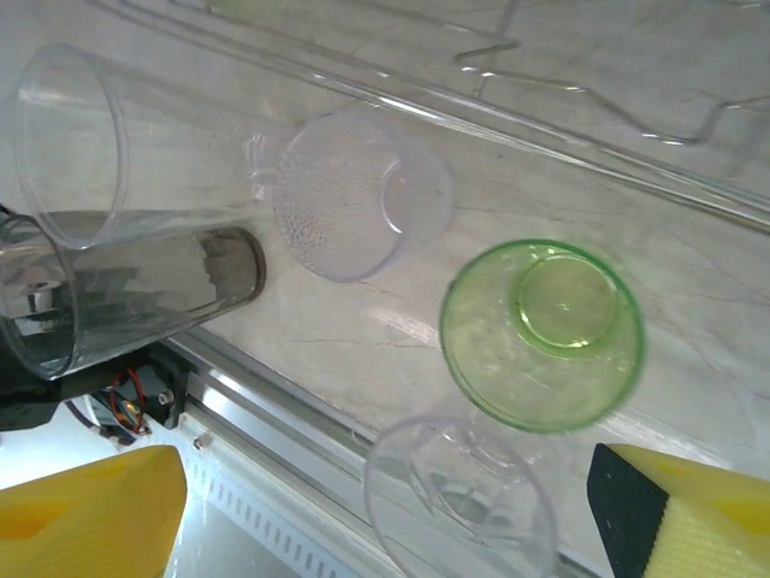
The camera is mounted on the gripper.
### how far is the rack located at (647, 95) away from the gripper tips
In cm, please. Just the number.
20.4

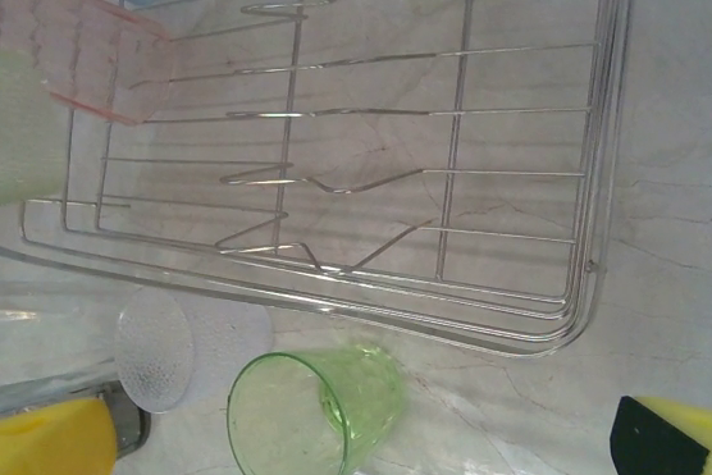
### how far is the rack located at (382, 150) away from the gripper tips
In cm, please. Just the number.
23.1

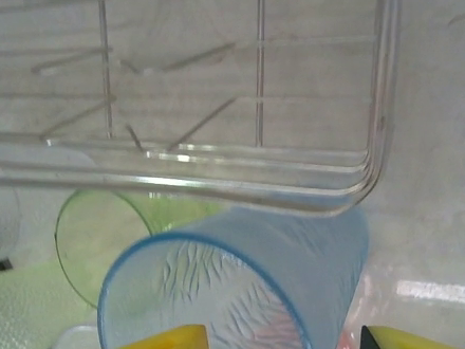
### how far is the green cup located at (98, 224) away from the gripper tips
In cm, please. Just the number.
20.2

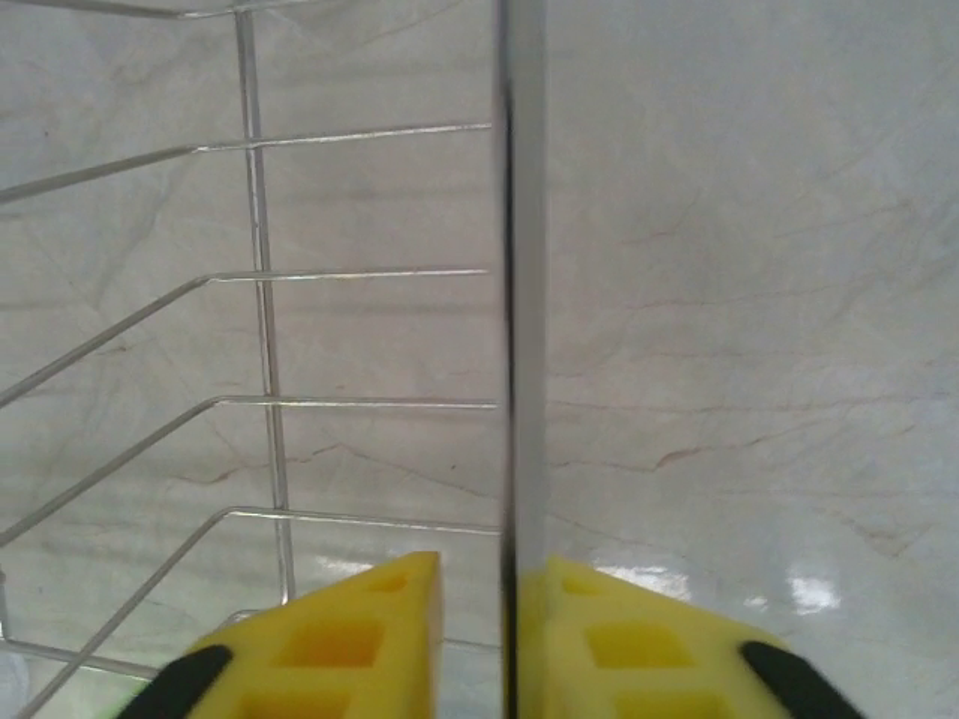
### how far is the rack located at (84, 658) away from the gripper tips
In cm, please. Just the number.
21.2

